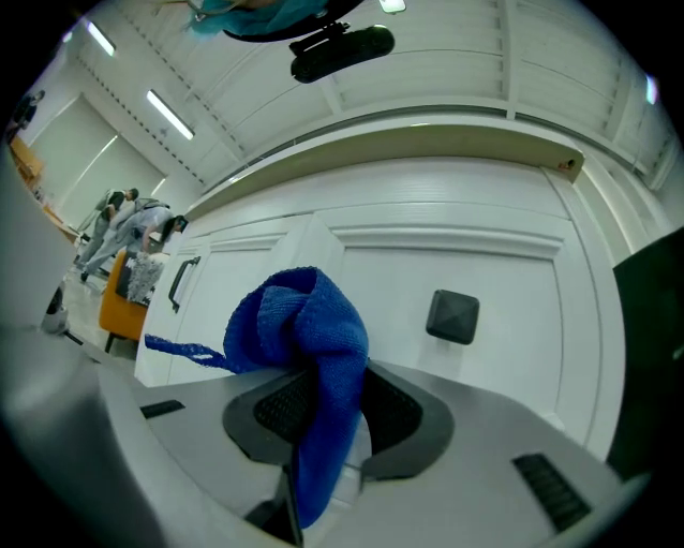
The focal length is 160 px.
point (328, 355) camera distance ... 8.2 cm
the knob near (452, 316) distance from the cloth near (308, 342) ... 8.6 cm
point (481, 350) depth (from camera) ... 8.4 cm
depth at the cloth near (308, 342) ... 7.9 cm
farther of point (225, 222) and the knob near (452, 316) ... point (225, 222)
